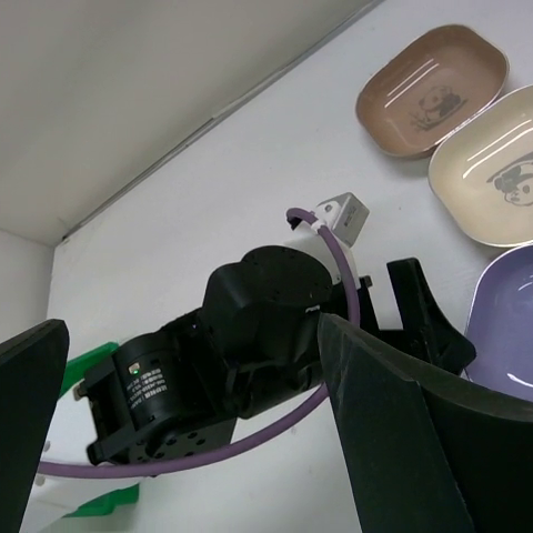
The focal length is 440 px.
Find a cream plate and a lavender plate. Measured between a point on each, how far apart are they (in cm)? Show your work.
Cream plate: pixel (495, 171), depth ≈ 42.9 cm
Lavender plate: pixel (514, 315), depth ≈ 37.7 cm
Difference in the image plane ≈ 13.8 cm
Depth difference = 42.9 − 37.7 = 5.2 cm
Straight-line distance = √(difference in the image plane² + depth difference²) = √(13.8² + 5.2²) = 14.7 cm
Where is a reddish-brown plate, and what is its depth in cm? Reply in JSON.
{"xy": [448, 74], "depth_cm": 49.5}
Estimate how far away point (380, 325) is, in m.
0.463
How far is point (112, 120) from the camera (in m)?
0.823
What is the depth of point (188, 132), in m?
0.864
